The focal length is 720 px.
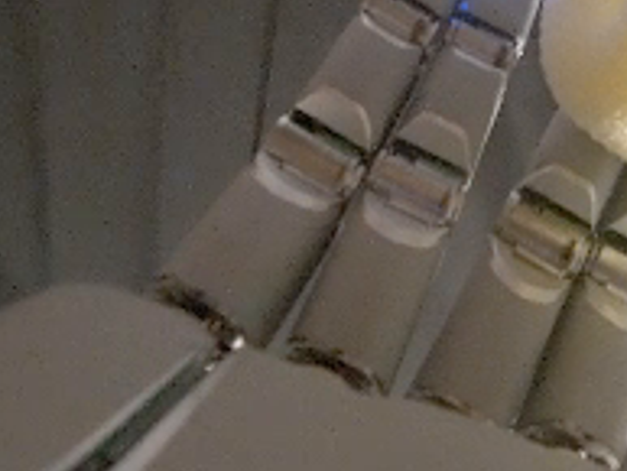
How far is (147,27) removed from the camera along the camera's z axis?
62.2cm

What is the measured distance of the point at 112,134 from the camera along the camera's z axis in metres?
0.654

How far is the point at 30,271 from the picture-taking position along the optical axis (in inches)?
27.06

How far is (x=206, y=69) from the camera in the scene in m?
0.656

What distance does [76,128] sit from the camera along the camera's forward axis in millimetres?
641

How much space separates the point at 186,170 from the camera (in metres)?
0.698

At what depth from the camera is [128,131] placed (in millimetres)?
659
